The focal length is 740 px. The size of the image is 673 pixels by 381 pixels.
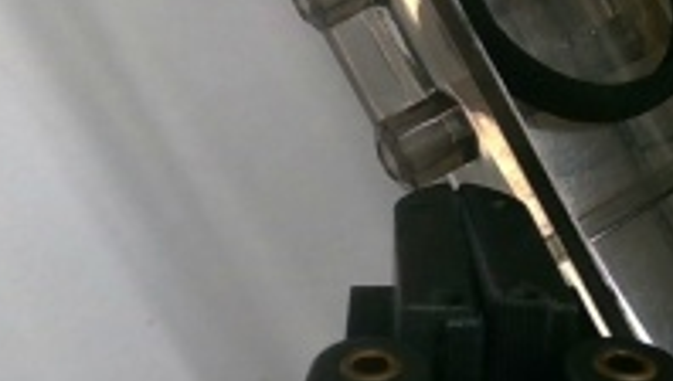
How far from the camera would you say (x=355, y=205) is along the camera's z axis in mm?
183

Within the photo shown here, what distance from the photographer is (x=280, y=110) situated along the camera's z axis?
0.598ft

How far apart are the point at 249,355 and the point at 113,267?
3.6cm

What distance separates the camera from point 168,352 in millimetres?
168

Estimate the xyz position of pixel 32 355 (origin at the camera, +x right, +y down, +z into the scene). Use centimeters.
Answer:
(-6.4, 3.5, 16.2)

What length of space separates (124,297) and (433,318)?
107mm

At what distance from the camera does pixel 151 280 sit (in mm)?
169

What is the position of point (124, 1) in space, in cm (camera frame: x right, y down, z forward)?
(-4.9, -4.4, 17.8)

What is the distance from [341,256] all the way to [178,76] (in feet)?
0.189

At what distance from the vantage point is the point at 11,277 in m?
0.163

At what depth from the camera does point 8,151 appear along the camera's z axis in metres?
0.167

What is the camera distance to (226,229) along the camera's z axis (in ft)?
0.573

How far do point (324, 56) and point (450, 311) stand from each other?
120 mm

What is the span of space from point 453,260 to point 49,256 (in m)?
0.109

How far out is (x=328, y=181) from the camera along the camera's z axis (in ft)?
0.597

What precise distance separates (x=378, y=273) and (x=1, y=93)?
95mm

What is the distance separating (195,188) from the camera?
0.175 meters

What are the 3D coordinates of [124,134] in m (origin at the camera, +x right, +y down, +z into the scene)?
(-0.048, -0.013, 0.173)
